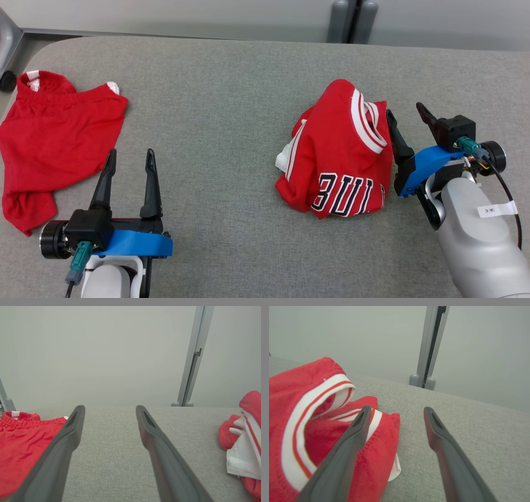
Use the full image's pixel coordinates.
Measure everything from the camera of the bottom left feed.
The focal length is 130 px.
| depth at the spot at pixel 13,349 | 57 centimetres. |
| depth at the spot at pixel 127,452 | 25 centimetres. |
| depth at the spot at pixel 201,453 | 25 centimetres. |
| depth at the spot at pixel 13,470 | 18 centimetres. |
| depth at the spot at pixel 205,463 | 23 centimetres. |
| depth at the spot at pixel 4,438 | 22 centimetres. |
